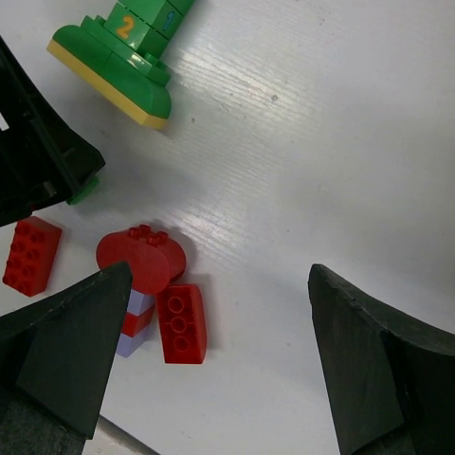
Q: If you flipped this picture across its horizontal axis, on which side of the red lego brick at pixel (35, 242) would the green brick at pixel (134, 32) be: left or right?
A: Right.
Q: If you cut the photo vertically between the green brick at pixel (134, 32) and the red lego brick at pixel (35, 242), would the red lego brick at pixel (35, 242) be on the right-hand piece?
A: No.
